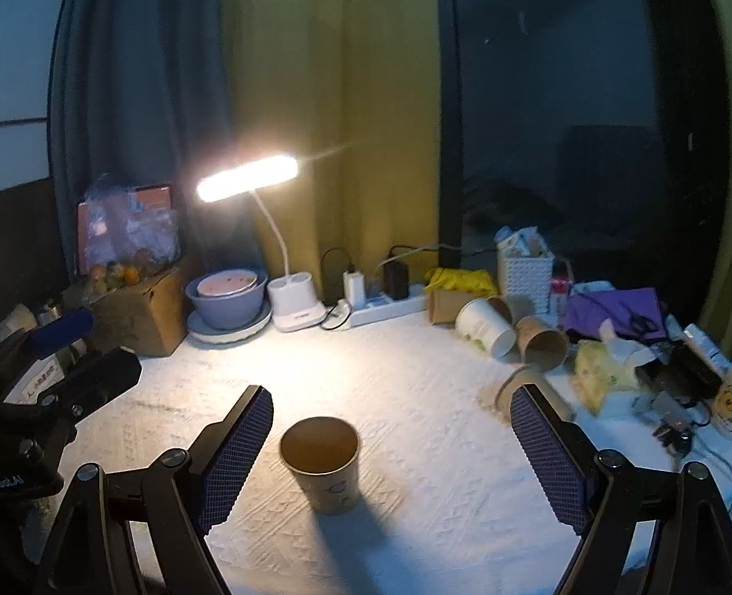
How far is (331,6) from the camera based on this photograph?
0.450m

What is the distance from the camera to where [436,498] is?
0.293m

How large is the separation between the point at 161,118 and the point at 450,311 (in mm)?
700

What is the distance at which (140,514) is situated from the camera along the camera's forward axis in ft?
0.194

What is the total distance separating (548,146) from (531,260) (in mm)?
343

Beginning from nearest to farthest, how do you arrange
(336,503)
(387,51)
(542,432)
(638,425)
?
(542,432) < (336,503) < (638,425) < (387,51)

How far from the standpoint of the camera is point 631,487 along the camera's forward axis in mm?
51

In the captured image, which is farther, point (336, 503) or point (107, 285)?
point (107, 285)

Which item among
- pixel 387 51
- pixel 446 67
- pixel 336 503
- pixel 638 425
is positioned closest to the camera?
pixel 336 503

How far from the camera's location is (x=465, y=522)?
26.2 cm

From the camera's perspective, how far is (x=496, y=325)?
49.0cm

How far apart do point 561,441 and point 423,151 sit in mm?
581

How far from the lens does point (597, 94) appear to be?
0.646 m

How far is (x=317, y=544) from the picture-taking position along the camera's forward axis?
0.832ft

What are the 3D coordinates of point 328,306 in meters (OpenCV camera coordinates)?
(-0.079, 0.020, 0.710)

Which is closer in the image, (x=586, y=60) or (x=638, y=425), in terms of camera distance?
(x=638, y=425)

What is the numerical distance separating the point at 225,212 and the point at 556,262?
665 millimetres

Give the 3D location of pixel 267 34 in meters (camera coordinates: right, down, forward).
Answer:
(-0.180, -0.450, 0.440)

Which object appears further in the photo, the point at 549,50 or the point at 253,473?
the point at 549,50

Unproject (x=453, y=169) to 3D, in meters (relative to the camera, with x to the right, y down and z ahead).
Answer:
(0.179, -0.266, 0.659)

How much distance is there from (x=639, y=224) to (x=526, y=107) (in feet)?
1.880

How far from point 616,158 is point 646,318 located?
0.551m

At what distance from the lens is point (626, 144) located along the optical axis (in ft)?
2.325
